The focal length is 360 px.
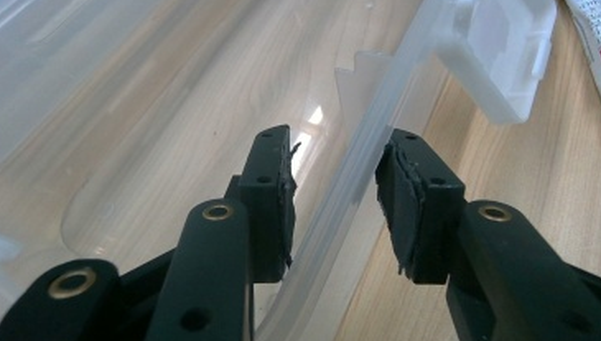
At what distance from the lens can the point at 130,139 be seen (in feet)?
0.769

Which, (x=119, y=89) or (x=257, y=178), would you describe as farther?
(x=119, y=89)

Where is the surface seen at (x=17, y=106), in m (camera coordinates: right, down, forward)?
(-0.214, -0.049, 0.274)

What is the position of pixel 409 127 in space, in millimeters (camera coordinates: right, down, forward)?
(61, -24, 199)

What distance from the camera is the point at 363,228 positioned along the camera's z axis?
176 millimetres

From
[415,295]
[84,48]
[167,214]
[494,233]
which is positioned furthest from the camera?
[84,48]

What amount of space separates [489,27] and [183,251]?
0.411 feet

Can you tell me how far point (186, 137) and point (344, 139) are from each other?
99 millimetres

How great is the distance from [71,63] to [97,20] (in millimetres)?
51

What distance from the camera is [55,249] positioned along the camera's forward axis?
0.205m

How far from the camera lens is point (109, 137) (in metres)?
0.239

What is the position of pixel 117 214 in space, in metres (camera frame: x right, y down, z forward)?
(-0.104, 0.025, 0.207)

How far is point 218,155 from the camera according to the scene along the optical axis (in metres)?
0.214

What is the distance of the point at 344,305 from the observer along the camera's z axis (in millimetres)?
160

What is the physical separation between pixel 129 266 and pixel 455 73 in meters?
0.179

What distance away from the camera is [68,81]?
0.277m

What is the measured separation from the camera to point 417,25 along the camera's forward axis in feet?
0.331

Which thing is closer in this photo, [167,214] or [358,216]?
[358,216]

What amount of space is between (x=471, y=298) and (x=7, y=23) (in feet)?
1.421

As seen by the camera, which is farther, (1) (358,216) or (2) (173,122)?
(2) (173,122)

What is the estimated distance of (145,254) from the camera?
192 millimetres

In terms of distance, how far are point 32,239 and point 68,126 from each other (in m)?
0.082

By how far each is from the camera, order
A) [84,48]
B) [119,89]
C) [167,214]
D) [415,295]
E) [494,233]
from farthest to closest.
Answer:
[84,48] → [119,89] → [167,214] → [415,295] → [494,233]
